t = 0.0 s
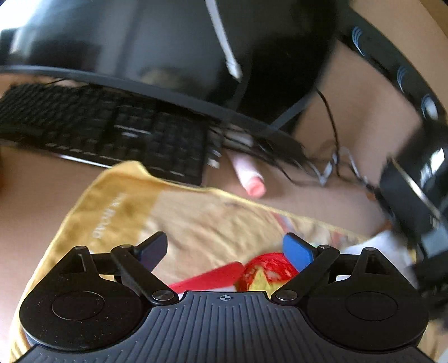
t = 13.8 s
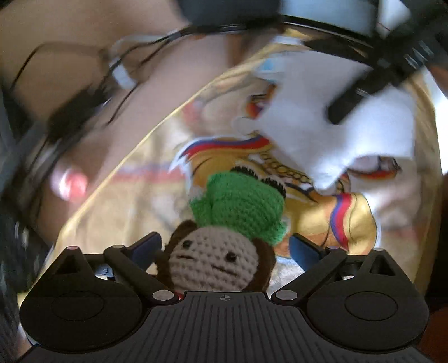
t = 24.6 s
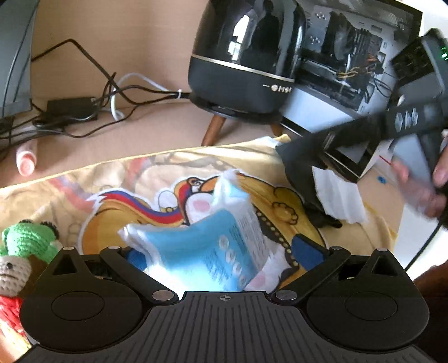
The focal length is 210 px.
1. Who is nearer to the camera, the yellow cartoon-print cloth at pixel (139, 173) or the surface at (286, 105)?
yellow cartoon-print cloth at pixel (139, 173)
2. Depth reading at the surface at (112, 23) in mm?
275
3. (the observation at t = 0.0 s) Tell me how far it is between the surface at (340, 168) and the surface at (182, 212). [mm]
400
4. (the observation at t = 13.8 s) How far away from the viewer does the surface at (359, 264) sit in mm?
77
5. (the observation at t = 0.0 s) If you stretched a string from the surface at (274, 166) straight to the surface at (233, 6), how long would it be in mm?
293
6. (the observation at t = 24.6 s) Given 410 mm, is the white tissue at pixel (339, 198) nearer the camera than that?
yep
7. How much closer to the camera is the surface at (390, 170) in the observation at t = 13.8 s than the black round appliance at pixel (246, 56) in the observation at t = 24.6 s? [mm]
117
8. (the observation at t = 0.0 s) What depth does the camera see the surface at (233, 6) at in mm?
187
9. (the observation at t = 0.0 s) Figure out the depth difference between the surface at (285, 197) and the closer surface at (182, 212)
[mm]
99
